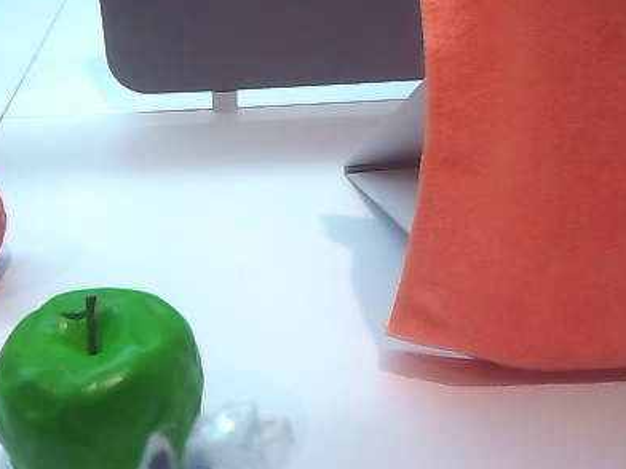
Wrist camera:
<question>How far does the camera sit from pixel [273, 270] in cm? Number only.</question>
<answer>42.7</answer>
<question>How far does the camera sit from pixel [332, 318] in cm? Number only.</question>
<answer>38.9</answer>
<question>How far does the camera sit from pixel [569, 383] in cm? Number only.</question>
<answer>35.3</answer>
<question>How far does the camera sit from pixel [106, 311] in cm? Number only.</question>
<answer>27.0</answer>
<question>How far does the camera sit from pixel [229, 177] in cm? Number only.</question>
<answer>53.1</answer>
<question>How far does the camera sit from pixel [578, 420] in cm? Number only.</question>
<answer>33.3</answer>
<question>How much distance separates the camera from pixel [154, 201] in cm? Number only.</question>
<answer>49.7</answer>
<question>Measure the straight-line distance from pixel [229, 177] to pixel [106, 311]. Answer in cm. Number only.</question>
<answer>27.1</answer>
